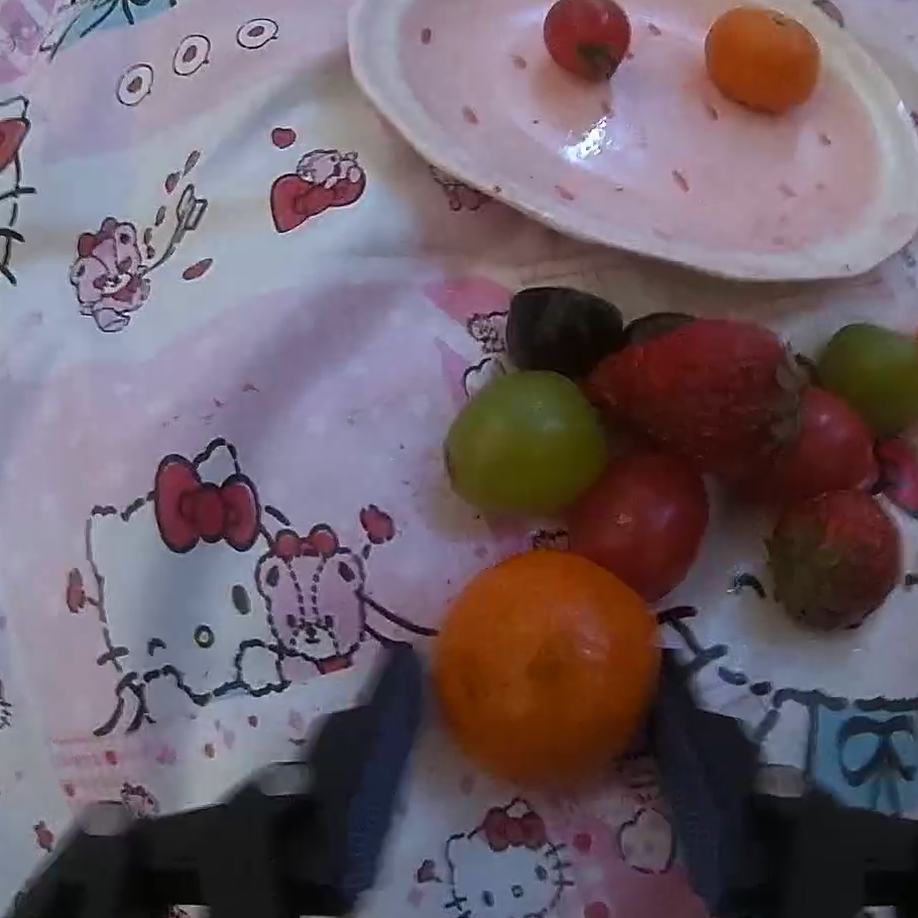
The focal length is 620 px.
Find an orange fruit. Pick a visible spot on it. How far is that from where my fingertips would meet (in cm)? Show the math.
Where the fingertips would meet: pixel (529, 667), depth ≈ 13.1 cm
Orange fruit: pixel (545, 666), depth ≈ 9.9 cm
Ahead = object depth − fingertip depth = 9.9 − 13.1 = -3.2 cm
Right of the fingertips ≈ 0.3 cm
Down from the fingertips ≈ -0.9 cm
Total distance = √(ahead² + right² + down²) = √((-3.2)² + 0.3² + (-0.9)²) = 3.3 cm
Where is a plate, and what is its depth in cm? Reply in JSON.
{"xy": [646, 160], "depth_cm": 17.3}
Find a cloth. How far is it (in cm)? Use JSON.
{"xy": [108, 342], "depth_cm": 12.3}
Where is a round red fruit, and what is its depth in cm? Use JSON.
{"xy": [584, 28], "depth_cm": 15.5}
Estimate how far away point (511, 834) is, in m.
0.107
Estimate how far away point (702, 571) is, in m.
0.136
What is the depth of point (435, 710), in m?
0.120
